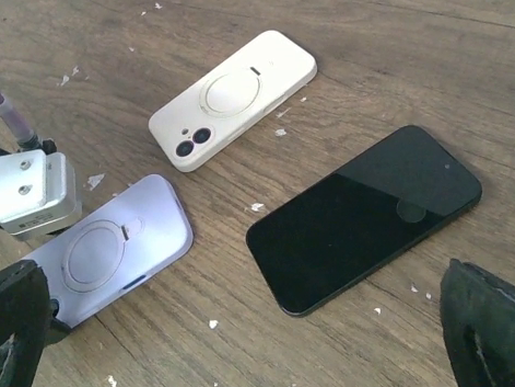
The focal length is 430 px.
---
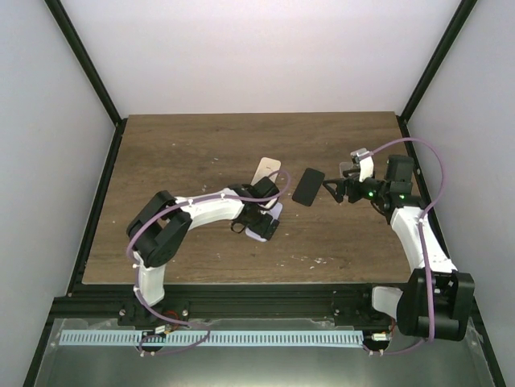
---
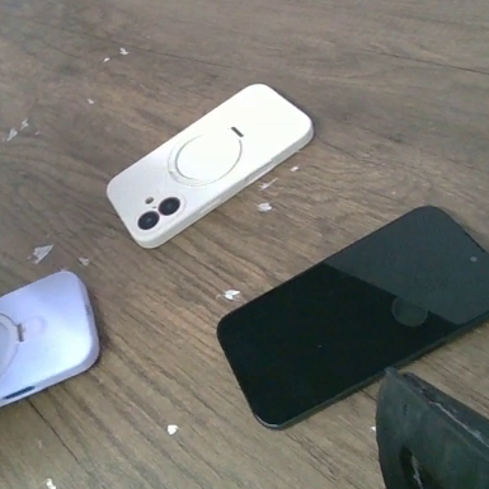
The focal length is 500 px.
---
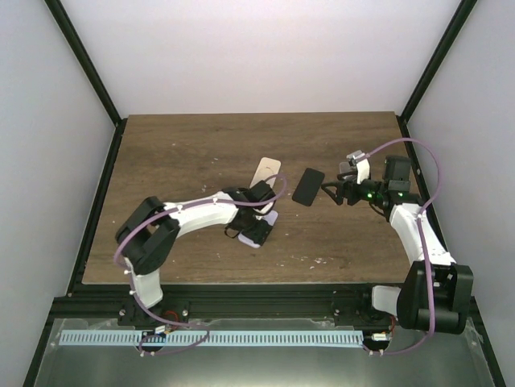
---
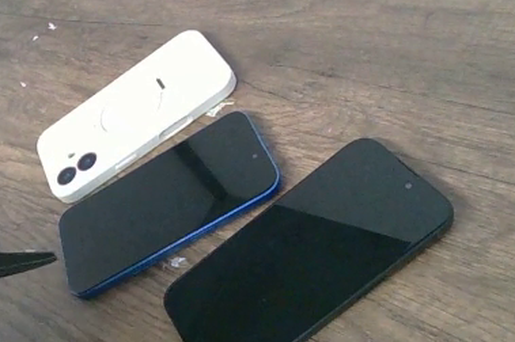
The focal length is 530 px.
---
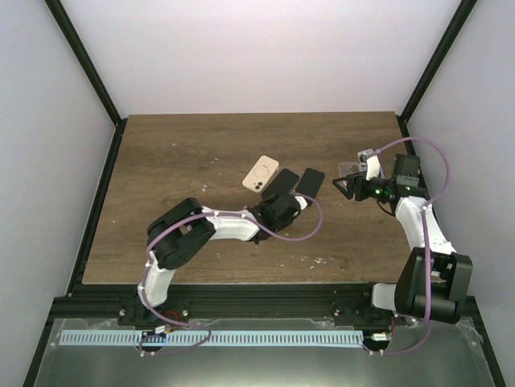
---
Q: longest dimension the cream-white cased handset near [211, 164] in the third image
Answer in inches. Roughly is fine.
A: 6
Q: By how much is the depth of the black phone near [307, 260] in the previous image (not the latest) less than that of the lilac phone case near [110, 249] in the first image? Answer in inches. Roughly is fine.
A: 2
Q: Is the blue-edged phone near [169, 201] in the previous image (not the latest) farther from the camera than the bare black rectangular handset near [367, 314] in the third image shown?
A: Yes.
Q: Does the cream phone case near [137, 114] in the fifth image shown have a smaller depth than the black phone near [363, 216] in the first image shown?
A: No.
